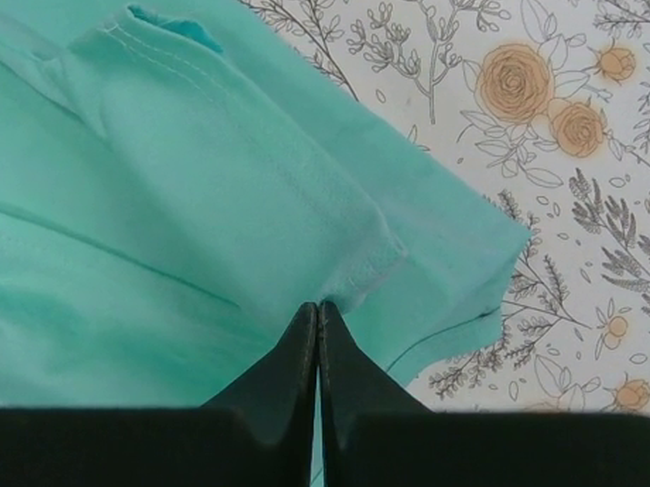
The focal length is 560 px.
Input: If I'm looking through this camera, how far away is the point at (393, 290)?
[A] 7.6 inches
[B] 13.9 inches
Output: [A]
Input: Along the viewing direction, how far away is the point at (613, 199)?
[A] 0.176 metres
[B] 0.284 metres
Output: [B]
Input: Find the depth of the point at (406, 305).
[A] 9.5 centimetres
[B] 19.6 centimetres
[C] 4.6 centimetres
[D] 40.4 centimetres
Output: [B]
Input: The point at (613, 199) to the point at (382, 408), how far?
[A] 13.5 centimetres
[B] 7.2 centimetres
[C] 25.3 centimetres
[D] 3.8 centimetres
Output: [C]
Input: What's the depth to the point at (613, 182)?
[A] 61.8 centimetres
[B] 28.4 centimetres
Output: [B]
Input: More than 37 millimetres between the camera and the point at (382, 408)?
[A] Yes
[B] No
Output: [A]
